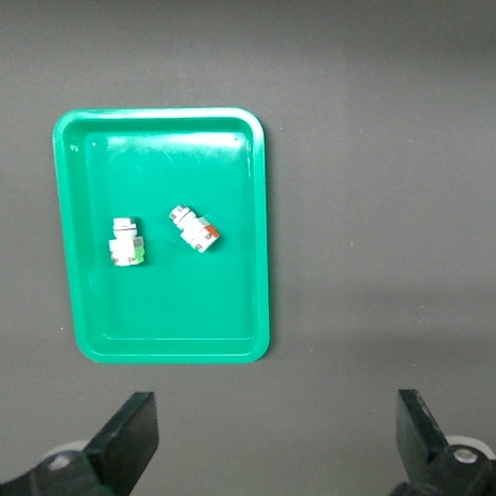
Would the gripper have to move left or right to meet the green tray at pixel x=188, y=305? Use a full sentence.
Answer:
The lateral correction needed for the green tray at pixel x=188, y=305 is to the left.
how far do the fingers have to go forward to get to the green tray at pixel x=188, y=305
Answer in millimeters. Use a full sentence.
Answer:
Depth-wise, along the approach, the green tray at pixel x=188, y=305 lies in front of the fingers by 412 millimeters.
